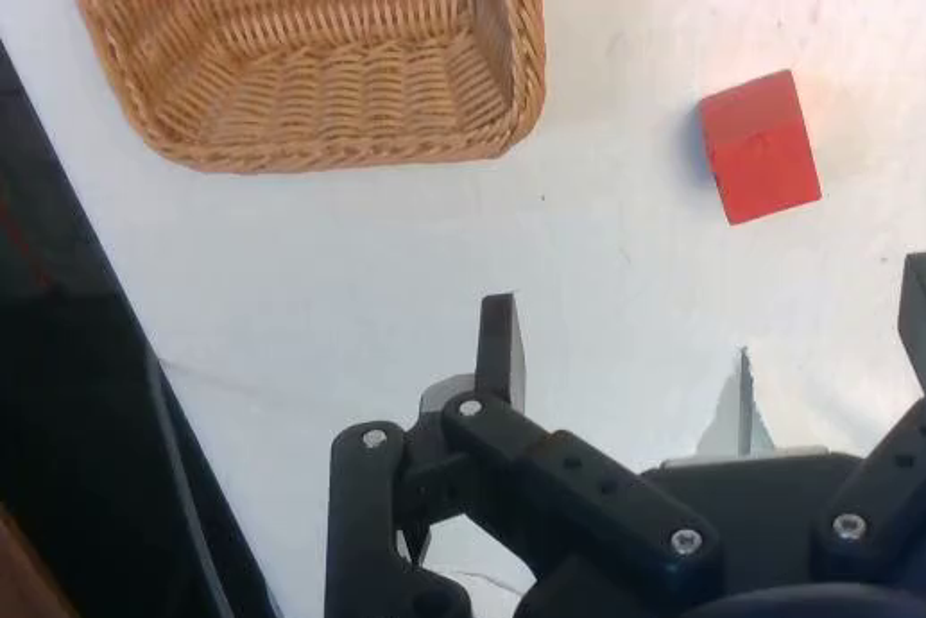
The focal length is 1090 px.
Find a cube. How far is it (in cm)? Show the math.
Pixel: (760, 145)
Edges: (741, 85), (774, 211)
Size in the image = √((774 − 741)² + (211 − 85)²) = 130 px
Physical size ≈ 6.7 cm
Distance from the camera = focal length × physical size ÷ size in the image = 1090 × 6.7 ÷ 130 = 56.2 cm
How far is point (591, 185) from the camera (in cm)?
60.8
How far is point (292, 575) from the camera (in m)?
0.879
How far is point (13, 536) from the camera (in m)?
0.930
